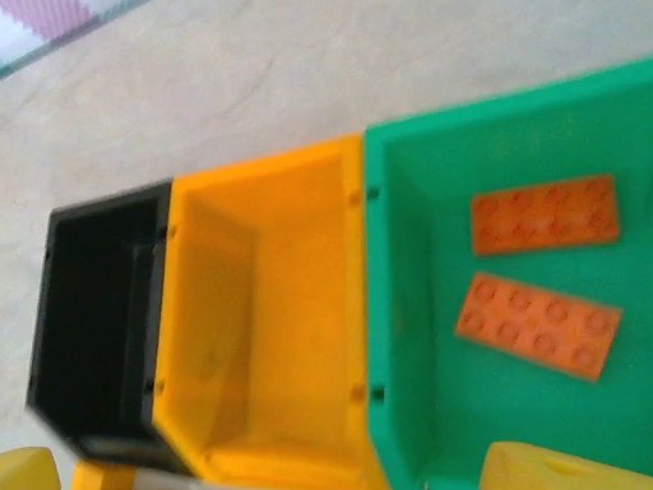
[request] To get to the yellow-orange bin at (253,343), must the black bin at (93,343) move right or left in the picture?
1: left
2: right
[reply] 2
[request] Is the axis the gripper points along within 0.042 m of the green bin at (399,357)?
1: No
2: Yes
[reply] 1
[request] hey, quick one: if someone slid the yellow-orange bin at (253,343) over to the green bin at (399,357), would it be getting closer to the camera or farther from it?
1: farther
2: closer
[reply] 2
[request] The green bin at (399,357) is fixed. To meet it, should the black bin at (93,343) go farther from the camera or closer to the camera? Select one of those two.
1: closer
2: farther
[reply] 1
